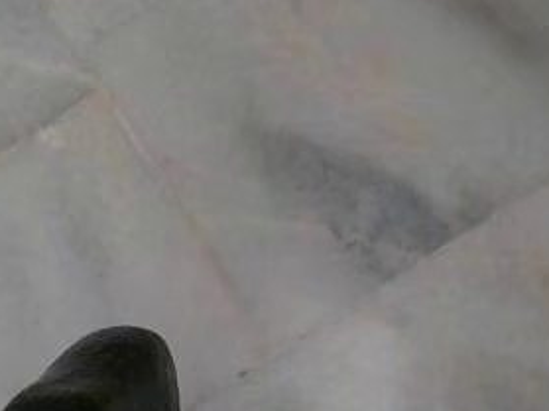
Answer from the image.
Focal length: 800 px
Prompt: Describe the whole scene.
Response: The photo looks down at a pale grey, marble-like tiled floor with faint pinkish tints and darker grey patches. Thin seams run between the tiles. A dark, rounded tip pokes in from the bottom left.

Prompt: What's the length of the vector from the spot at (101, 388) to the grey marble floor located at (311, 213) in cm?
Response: Around 60.7 cm

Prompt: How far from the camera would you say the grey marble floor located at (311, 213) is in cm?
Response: Around 68.0 cm

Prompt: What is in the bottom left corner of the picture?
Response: It is a dark object with a rounded tip, probably part of the gripper.

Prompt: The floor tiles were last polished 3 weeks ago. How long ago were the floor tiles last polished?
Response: 3 weeks ago

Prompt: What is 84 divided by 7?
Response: 12

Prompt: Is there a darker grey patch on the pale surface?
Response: Yes, there is a darker grey patch on it.

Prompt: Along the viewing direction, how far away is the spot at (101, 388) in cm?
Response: Around 7.5 cm

